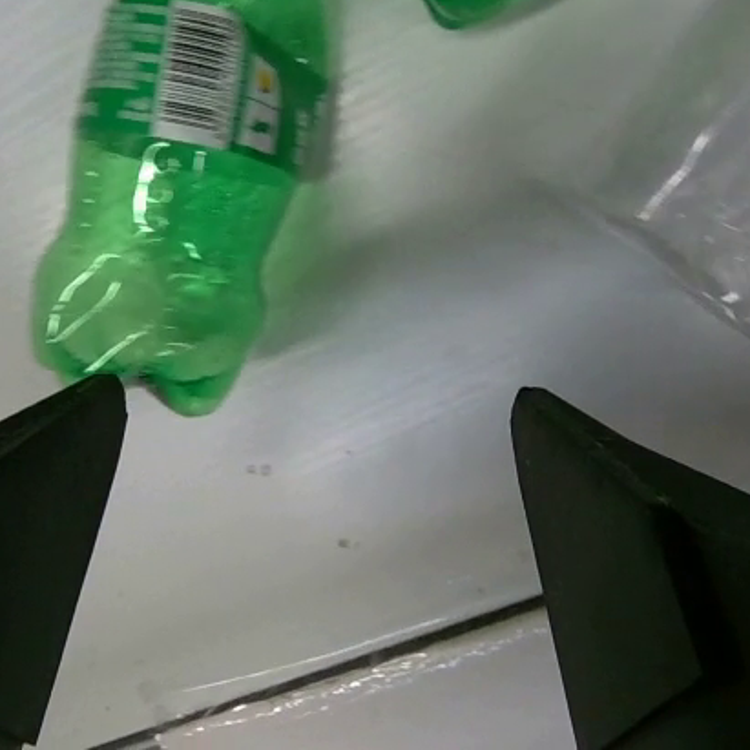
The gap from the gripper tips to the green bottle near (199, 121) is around 6.9 centimeters.
